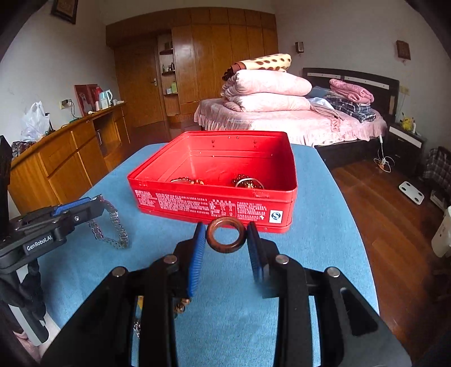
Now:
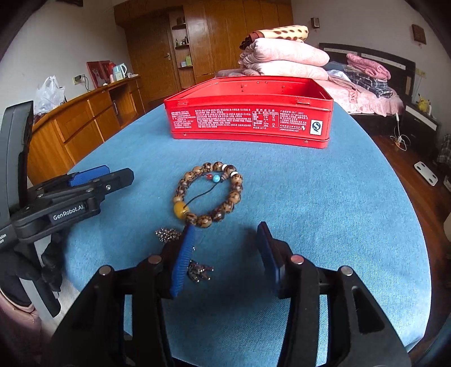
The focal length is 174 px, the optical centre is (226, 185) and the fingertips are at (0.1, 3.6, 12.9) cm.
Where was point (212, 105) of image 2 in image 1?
[171, 191]
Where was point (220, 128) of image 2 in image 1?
[180, 212]
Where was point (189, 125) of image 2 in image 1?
[152, 204]
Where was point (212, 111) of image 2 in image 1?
[171, 197]
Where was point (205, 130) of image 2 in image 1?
[167, 211]
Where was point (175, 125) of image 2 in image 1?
[140, 201]
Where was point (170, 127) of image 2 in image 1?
[136, 201]
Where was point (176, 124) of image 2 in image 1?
[140, 201]
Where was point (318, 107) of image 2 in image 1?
[278, 199]
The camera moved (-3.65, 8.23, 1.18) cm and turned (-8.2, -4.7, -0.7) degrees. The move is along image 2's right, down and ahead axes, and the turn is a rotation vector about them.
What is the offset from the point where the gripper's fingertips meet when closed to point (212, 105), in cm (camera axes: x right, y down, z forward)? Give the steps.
In image 1: (171, 191)
Lens distortion: too large to triangulate
Depth by eye ≈ 21.4 cm
Right of the camera ≈ -1.8 cm
Down from the camera ≈ -10.7 cm
Offset = (right, down, depth) − fingertips = (-1.8, -10.7, 21.4) − (0.1, 3.6, 12.9) = (-1.9, -14.3, 8.5) cm
Would closing now pinch that exact spot? no
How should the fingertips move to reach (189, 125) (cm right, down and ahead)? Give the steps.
In image 1: (152, 204)
Lens distortion: too large to triangulate
Depth by eye ≈ 24.8 cm
Right of the camera ≈ -5.6 cm
Down from the camera ≈ -9.1 cm
Offset = (right, down, depth) − fingertips = (-5.6, -9.1, 24.8) − (0.1, 3.6, 12.9) = (-5.7, -12.7, 11.9) cm
Would closing now pinch that exact spot? no
